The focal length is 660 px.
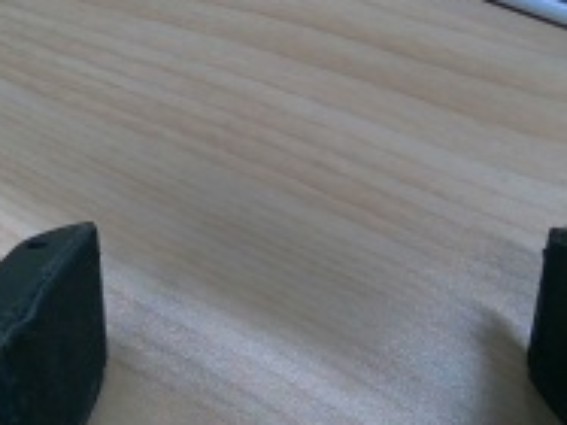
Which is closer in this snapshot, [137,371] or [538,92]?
[137,371]

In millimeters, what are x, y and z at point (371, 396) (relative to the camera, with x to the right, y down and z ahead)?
(14, 29, 102)

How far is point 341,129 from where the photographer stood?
128 mm

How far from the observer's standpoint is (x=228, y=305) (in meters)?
0.109

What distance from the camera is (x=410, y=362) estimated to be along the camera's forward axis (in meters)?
0.105

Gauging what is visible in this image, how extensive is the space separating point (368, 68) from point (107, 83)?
0.173ft

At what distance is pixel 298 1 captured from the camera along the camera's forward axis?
14.6 centimetres

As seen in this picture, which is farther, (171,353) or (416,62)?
(416,62)

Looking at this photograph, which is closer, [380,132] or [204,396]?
[204,396]

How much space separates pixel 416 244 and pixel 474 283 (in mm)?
12

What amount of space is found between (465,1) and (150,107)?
0.073m

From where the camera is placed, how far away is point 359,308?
10.9cm

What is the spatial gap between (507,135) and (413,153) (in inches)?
0.75

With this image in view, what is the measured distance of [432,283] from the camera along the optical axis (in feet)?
0.367

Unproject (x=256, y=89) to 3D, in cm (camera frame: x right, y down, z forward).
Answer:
(-0.5, -2.4, 13.3)

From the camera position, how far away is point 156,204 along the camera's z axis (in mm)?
118

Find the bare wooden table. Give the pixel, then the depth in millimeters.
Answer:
(231, 113), 130 millimeters

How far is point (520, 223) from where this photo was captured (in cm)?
11.9
